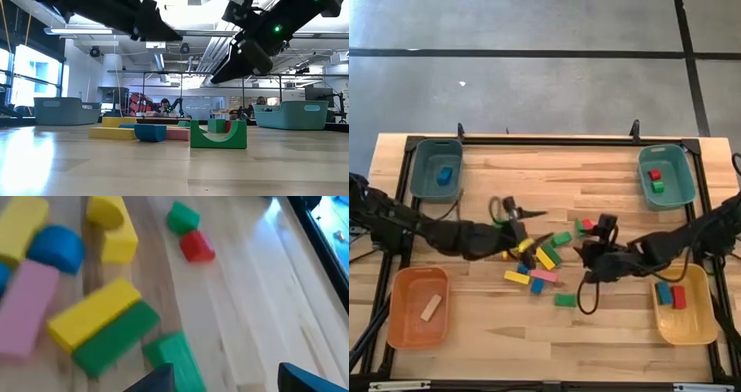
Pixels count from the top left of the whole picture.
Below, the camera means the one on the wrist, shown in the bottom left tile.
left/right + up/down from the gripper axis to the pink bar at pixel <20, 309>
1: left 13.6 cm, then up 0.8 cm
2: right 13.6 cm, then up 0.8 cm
1
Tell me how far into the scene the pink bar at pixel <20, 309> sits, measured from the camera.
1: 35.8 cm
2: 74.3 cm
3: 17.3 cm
3
